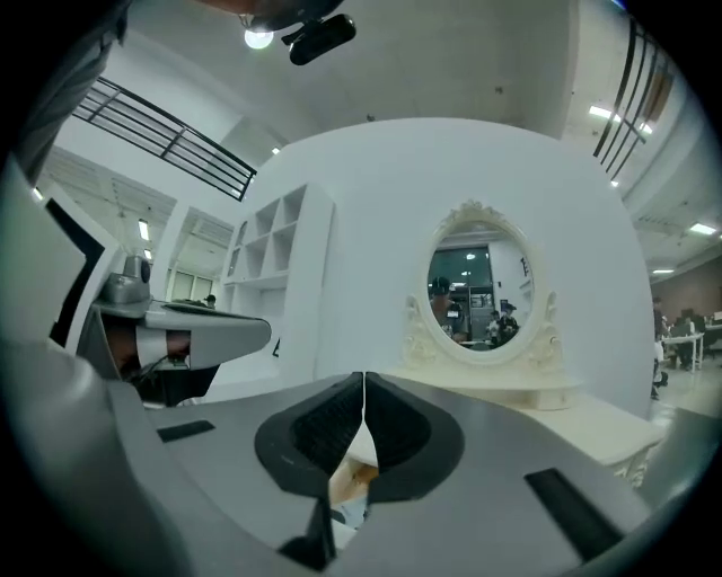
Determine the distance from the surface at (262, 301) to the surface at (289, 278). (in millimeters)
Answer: Around 695 millimeters.
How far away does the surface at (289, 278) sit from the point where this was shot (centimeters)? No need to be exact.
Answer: Around 82 centimeters.
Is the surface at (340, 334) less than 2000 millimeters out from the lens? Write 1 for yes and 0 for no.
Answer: 1
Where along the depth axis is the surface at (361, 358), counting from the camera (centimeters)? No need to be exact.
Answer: Around 78 centimeters.
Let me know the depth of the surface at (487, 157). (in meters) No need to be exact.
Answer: Around 0.71 meters.
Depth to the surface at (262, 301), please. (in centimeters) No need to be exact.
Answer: Around 131 centimeters.
